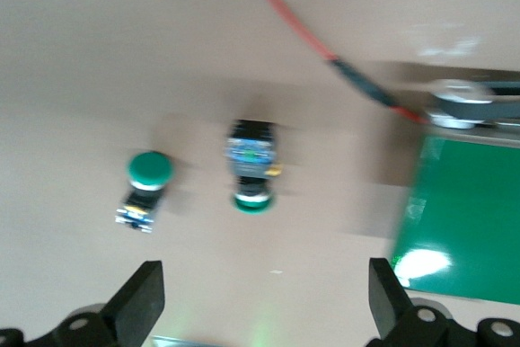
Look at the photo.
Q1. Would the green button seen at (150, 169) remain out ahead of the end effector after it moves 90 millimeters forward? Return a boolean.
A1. True

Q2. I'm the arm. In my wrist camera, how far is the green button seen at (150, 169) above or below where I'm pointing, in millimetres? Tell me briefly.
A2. The green button seen at (150, 169) is 19 millimeters up.

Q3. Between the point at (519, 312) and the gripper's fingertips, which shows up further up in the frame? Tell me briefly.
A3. In the frame, the gripper's fingertips appear further up.

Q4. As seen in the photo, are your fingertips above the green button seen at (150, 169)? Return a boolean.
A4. False.

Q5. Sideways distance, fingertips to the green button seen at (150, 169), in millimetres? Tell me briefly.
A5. For the green button seen at (150, 169): 115 millimeters left.

